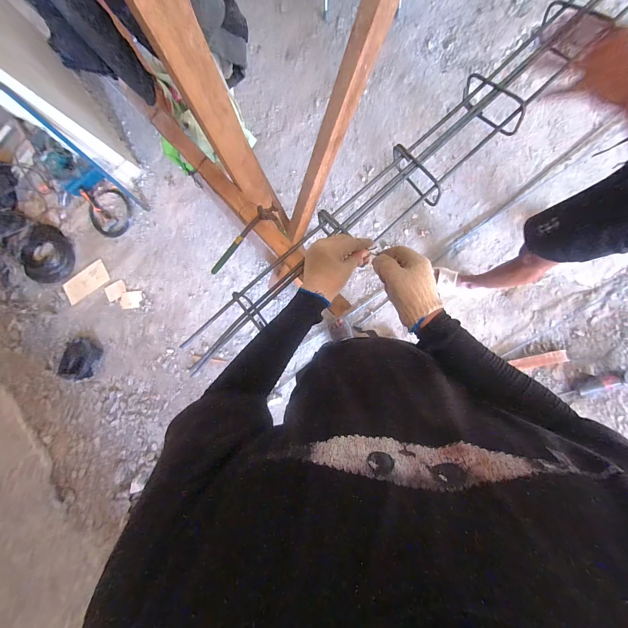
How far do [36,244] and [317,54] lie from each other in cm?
225.3

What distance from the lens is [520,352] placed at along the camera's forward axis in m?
1.370

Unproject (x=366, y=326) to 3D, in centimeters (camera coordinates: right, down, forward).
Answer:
(29.0, 6.8, 145.9)

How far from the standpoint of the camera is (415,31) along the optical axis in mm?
1493

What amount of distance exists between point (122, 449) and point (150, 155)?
1.920 meters

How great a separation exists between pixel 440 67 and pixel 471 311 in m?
1.356

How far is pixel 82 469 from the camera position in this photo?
1.687m

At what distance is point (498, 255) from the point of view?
4.523ft

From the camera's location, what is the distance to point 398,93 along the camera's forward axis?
1.487 metres

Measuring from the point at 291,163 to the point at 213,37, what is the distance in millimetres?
1251

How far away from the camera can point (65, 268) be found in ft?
5.998

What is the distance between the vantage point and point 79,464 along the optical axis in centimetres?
168.3

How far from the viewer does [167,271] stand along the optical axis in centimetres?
168.0

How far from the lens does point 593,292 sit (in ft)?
4.371

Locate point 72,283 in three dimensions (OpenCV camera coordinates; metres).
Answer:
(-1.645, -0.208, 1.817)

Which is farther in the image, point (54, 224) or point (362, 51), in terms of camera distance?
point (54, 224)

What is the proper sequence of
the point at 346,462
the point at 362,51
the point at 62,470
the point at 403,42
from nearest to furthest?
the point at 346,462 → the point at 362,51 → the point at 403,42 → the point at 62,470

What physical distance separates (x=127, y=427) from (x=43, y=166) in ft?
6.159

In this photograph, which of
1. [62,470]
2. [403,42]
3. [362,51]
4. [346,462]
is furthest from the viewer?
[62,470]

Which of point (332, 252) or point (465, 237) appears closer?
point (332, 252)

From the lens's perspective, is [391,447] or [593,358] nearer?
[391,447]

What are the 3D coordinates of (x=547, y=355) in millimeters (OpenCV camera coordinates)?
(1193, 213, 1363)

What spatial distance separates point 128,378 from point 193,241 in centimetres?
96.0
